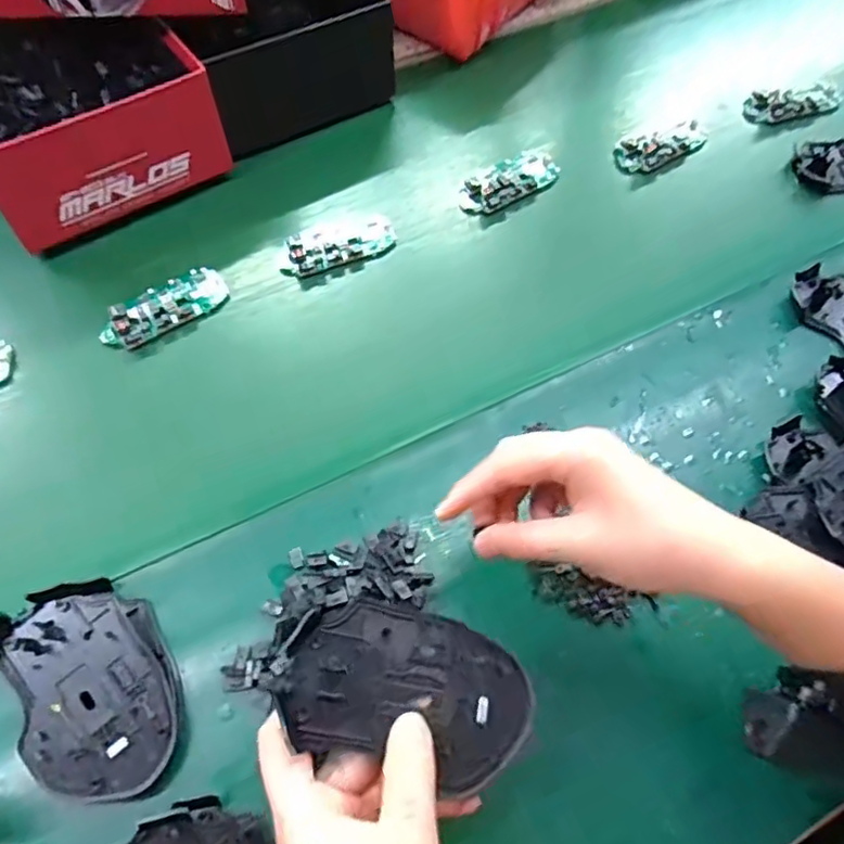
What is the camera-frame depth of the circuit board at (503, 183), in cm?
58.0
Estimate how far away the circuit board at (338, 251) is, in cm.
54.5
